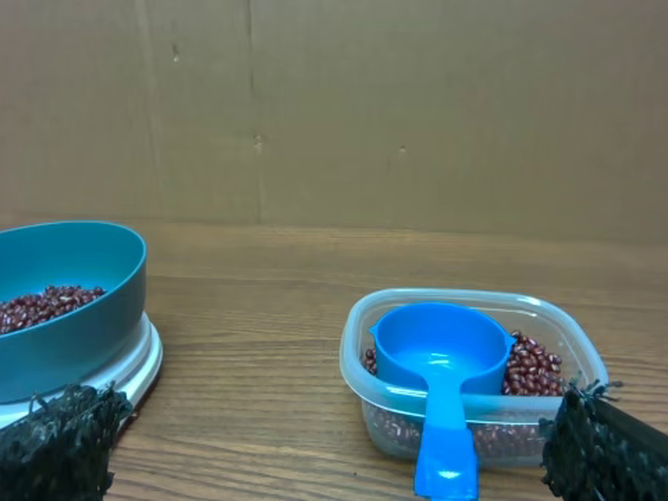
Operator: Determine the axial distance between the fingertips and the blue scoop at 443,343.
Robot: 20.6 cm
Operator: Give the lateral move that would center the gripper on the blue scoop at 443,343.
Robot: right 7.7 cm
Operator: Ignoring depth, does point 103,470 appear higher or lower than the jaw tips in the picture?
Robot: lower
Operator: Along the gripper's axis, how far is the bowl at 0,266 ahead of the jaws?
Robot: 25.8 cm
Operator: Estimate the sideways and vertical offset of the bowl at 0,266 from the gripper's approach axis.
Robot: left 28.2 cm, down 9.7 cm
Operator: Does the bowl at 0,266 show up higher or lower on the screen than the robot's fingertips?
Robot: higher
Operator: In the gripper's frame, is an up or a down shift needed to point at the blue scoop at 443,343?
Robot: down
